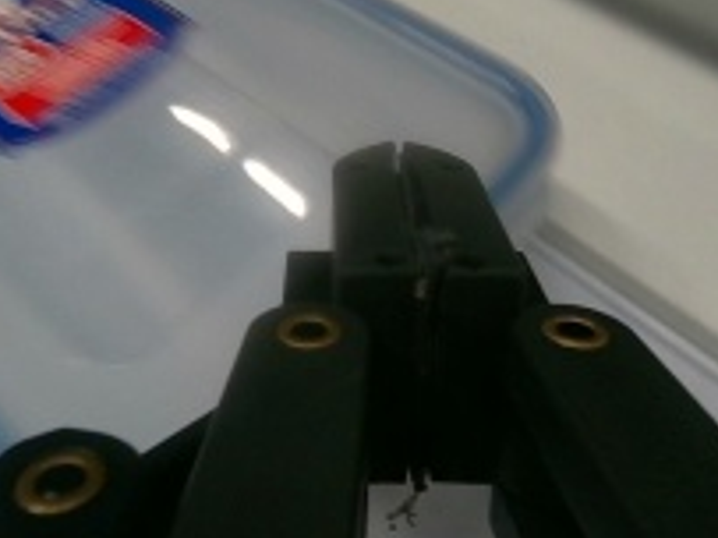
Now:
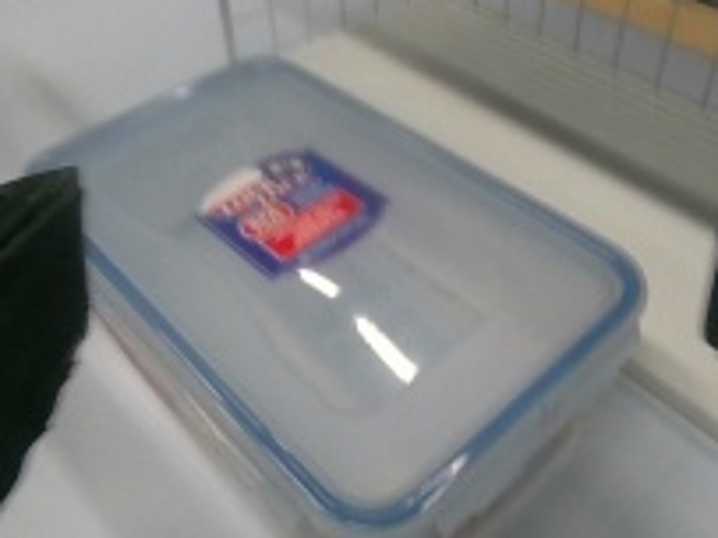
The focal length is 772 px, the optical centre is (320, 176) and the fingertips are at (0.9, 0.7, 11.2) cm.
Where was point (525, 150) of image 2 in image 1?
out of view
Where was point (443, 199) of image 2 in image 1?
[279, 17]
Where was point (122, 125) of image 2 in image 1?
out of view
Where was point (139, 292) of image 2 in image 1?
out of view
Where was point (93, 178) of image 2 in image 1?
out of view
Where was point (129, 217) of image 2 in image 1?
out of view
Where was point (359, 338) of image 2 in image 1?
[138, 227]
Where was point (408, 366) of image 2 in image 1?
[210, 268]
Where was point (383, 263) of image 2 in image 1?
[184, 116]
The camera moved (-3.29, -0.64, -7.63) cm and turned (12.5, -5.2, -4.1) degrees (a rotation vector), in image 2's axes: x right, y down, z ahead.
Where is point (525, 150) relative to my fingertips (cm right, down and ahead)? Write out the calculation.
Match in image 1: out of view, so can't triangulate
Depth by eye ≈ 35.9 cm
Right of the camera = (x − centre x) × depth ÷ focal length = (525 − 320) × 35.9 ÷ 772 = 9.5 cm
Down from the camera = (y − centre y) × depth ÷ focal length = (150 − 176) × 35.9 ÷ 772 = -1.2 cm
Offset = (right, down, depth) − fingertips = (9.5, -1.2, 35.9) − (0.9, 0.7, 11.2) = (8.6, -1.9, 24.7) cm
Between the fingers? no
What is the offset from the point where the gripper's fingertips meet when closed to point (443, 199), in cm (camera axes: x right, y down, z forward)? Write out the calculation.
Match in image 1: (279, 17)
Lens distortion: small
Without the rotation = (279, 17) rotated by (-12.5, 5.2, 4.1) degrees = (355, 188)
Disparity in x = 355 − 443 = -88 px
Pixels from centre = 355 − 320 = 35 px
Depth = (focal length × move right − pixels from centre × move ahead) ÷ disparity = (772 × (-3.29) − 35 × (-7.63)) ÷ (-88) = (-2539.88 − (-267.05)) ÷ (-88) = -2272.83 ÷ (-88) = 25.8 cm
Right of the camera = (x − centre x) × depth ÷ focal length = (443 − 320) × 25.8 ÷ 772 = 4.1 cm
Down from the camera = (y − centre y) × depth ÷ focal length = (199 − 176) × 25.8 ÷ 772 = 0.8 cm
Offset = (right, down, depth) − fingertips = (4.1, 0.8, 25.8) − (0.9, 0.7, 11.2) = (3.2, 0.1, 14.6) cm
Between the fingers? no
